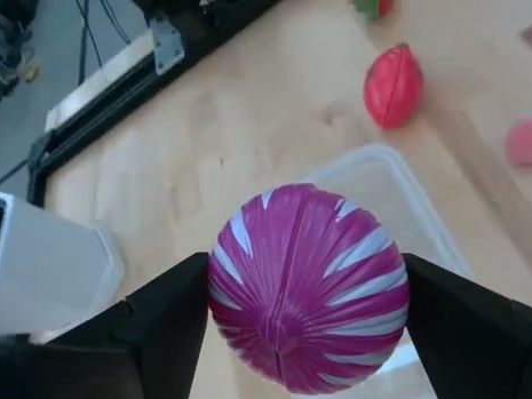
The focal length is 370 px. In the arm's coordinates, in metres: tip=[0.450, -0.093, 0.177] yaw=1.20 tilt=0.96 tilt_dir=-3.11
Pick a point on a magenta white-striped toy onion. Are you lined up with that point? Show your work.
Magenta white-striped toy onion: pixel (306, 285)
Where the gripper would land if lowered vertically: (309, 273)
Offset right in the image ≈ 0.008 m
Offset up in the image ≈ -0.011 m
Image right, in the arm's axes = (cos(yaw), sin(yaw)) = (cos(1.20), sin(1.20)) = (0.362, 0.932)
Image up, in the arm's axes = (-sin(yaw), cos(yaw)) = (-0.932, 0.362)
Move = offset right · image right + offset up · image up = 0.008 · (0.362, 0.932) + (-0.011) · (-0.932, 0.362) = (0.013, 0.003) m
Target = tip + move = (0.450, -0.093) + (0.013, 0.003) = (0.463, -0.090) m
Distance to move = √(0.013² + 0.003²) = 0.013 m
Lined up (within 0.02 m)? 0.013 < 0.02, so yes
